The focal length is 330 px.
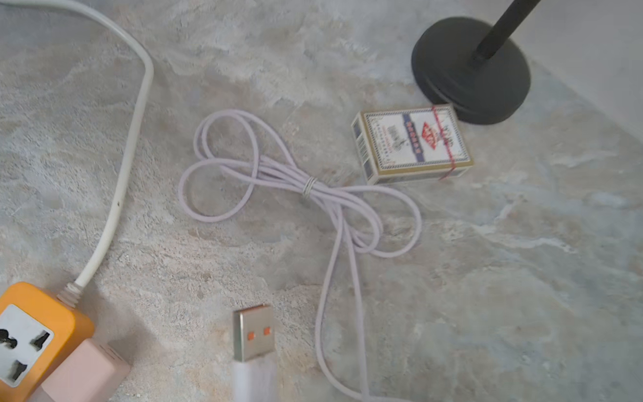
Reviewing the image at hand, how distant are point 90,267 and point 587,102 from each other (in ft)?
1.656

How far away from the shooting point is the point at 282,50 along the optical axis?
0.346 meters

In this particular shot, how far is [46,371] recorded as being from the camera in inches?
6.01

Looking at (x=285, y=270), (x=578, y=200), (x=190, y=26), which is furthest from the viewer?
(x=578, y=200)

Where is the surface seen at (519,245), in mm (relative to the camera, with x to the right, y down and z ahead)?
(167, 39, 324)

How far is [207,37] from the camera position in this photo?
0.328 m

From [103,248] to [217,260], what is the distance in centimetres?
8.2

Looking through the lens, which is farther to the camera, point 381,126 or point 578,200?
point 578,200

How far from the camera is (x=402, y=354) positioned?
9.88 inches

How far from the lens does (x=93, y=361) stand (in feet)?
0.512

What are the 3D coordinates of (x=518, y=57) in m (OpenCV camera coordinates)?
(0.192, -0.131, 0.402)

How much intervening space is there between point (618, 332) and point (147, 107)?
43.4cm

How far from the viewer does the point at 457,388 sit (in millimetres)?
253

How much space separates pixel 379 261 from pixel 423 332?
59 millimetres

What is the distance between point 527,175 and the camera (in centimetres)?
36.2

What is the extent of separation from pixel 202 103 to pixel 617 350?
1.297ft

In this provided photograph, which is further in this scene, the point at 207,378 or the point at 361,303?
the point at 361,303

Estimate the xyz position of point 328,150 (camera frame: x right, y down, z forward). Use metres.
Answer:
(0.003, -0.040, 0.311)

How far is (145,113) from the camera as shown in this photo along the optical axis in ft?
0.901

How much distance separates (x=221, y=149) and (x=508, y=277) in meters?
0.263

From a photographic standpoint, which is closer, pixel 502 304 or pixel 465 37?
pixel 502 304

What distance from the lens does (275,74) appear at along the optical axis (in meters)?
0.331

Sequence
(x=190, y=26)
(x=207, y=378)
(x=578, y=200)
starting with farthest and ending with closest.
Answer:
(x=578, y=200)
(x=190, y=26)
(x=207, y=378)
